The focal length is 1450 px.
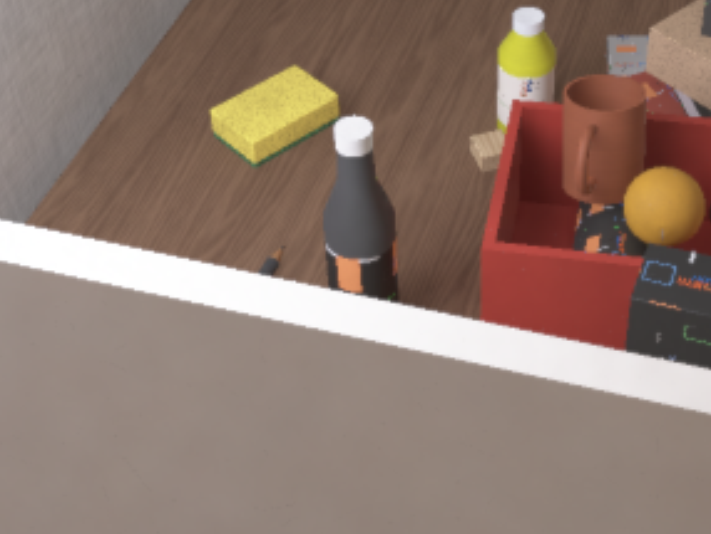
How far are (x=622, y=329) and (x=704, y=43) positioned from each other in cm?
33.0

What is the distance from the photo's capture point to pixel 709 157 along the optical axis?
1.31 m

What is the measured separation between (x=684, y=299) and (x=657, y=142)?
0.32m

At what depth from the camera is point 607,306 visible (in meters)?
1.21

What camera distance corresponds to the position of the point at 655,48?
1.41 m

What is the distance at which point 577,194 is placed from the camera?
1.27 metres

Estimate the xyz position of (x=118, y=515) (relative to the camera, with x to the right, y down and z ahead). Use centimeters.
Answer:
(-10.9, 11.4, 68.2)

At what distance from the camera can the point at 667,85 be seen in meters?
1.46

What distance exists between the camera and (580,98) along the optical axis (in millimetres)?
1274

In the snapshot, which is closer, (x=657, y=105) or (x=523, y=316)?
(x=523, y=316)

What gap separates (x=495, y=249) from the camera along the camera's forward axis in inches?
46.74

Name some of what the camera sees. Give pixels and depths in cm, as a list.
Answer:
- mug (602, 137): 122.4 cm
- sponge (274, 115): 146.0 cm

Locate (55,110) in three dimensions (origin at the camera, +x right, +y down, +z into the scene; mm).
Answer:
(-304, -159, 1483)

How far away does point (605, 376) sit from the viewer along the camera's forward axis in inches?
20.36

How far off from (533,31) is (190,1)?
0.47 m

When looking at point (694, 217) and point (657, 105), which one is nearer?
point (694, 217)

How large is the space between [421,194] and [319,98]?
0.511ft
